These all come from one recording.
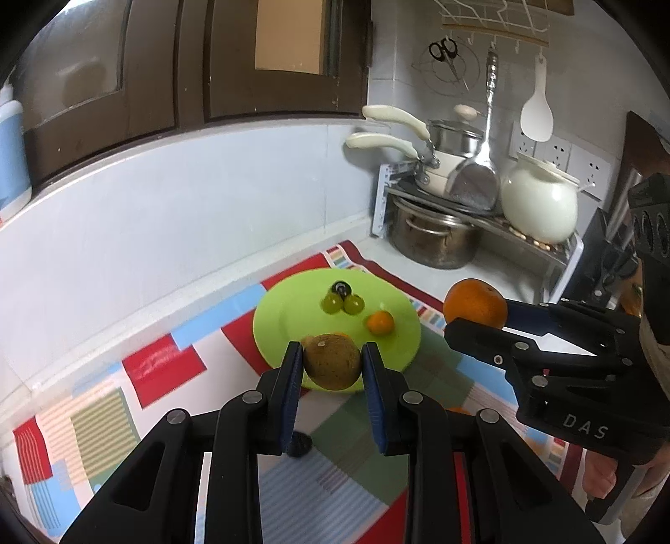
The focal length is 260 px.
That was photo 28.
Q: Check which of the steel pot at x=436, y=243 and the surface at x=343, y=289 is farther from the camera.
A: the steel pot at x=436, y=243
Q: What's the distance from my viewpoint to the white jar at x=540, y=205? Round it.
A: about 29 cm
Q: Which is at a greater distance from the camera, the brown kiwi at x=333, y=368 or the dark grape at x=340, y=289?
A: the dark grape
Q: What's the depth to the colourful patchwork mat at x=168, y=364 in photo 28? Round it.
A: about 27 cm
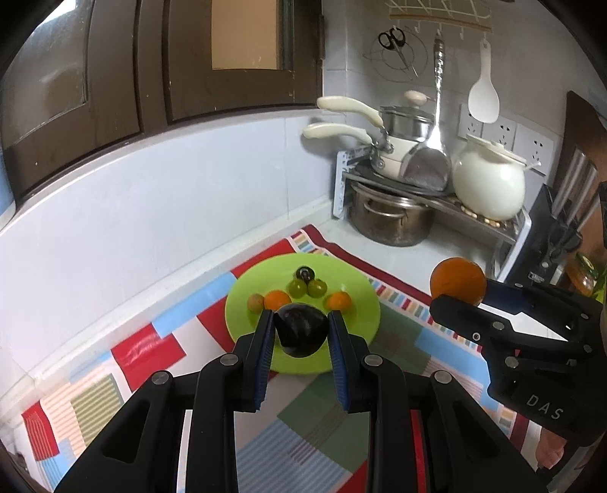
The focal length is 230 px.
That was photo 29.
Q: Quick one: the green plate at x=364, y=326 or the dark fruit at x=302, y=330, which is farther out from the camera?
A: the green plate
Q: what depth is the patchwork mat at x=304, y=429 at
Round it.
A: about 20 cm
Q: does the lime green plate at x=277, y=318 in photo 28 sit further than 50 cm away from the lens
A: no
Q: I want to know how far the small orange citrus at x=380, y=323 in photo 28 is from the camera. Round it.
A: about 32 cm
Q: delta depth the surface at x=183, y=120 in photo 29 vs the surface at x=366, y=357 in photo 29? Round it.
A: about 20 cm
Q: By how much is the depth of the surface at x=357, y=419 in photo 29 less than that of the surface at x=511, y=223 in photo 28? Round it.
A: 14 cm
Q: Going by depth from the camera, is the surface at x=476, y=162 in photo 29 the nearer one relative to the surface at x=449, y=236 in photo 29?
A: yes
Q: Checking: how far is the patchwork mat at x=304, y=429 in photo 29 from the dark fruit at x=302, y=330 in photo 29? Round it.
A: about 18 cm
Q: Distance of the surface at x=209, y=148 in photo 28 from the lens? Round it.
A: about 25 cm
